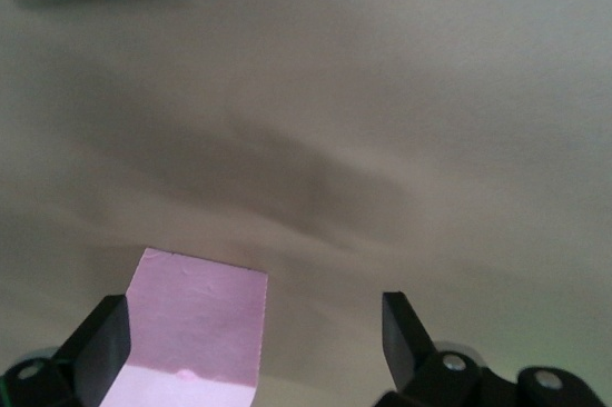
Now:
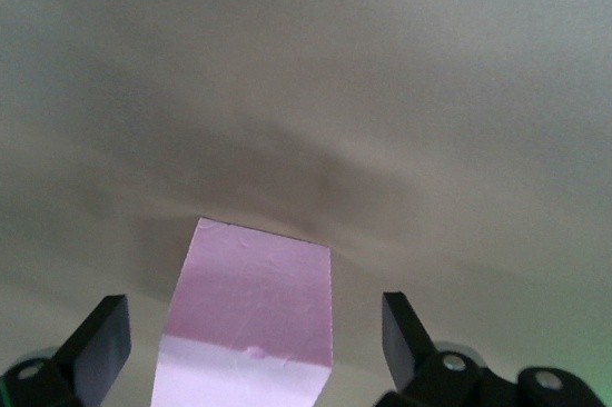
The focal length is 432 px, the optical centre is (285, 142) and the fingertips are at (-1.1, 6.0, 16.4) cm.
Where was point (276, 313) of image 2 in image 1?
[209, 337]
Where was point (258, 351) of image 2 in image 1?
[189, 374]
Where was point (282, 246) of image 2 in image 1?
[222, 273]
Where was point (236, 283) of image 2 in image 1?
[174, 309]
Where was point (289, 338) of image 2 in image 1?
[220, 361]
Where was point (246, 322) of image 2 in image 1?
[180, 347]
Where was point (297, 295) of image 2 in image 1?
[231, 320]
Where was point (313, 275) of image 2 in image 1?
[248, 300]
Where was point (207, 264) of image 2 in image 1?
[148, 292]
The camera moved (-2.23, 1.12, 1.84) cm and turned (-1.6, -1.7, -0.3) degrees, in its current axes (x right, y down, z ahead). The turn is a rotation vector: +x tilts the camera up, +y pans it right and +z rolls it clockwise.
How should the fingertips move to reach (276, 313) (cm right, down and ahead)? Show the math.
Match in image 1: (209, 337)
Lens distortion: small
Without the rotation = (209, 337) rotated by (1.6, 1.7, 0.3) degrees = (222, 321)
Disparity in x = 222 - 276 = -54 px
Pixels from centre = 222 - 285 = -63 px
Depth = (focal length * move right - pixels from centre * move ahead) / disparity = (432 * (-2.23) - (-63) * 1.84) / (-54) = (-963.36 - (-115.92)) / (-54) = -847.44 / (-54) = 15.7 cm
Right of the camera = (x - centre x) * depth / focal length = (276 - 285) * 15.7 / 432 = -0.3 cm
Down from the camera = (y - centre y) * depth / focal length = (313 - 142) * 15.7 / 432 = 6.2 cm
From the fingertips = (right, down, depth) - fingertips = (-0.3, 6.2, 15.7) - (-1.1, 6.0, 16.4) = (0.8, 0.2, -0.7) cm
Between the fingers? yes
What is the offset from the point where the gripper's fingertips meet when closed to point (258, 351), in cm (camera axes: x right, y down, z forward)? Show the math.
Match in image 1: (189, 374)
Lens distortion: small
Without the rotation = (189, 374) rotated by (1.6, 1.7, 0.3) degrees = (202, 357)
Disparity in x = 202 - 258 = -56 px
Pixels from centre = 202 - 285 = -83 px
Depth = (focal length * move right - pixels from centre * move ahead) / disparity = (432 * (-2.23) - (-83) * 1.84) / (-56) = (-963.36 - (-152.72)) / (-56) = -810.64 / (-56) = 14.5 cm
Right of the camera = (x - centre x) * depth / focal length = (258 - 285) * 14.5 / 432 = -0.9 cm
Down from the camera = (y - centre y) * depth / focal length = (351 - 142) * 14.5 / 432 = 7.0 cm
From the fingertips = (right, down, depth) - fingertips = (-0.9, 7.0, 14.5) - (-1.1, 6.0, 16.4) = (0.2, 1.0, -1.9) cm
Between the fingers? yes
